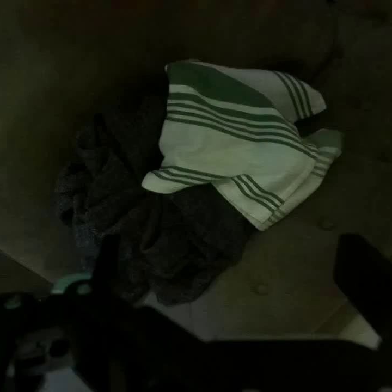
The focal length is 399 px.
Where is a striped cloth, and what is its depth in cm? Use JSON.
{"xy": [236, 137], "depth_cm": 67.0}
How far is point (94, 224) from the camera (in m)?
0.672
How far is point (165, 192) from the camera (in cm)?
65.4
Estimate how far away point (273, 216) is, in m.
0.708
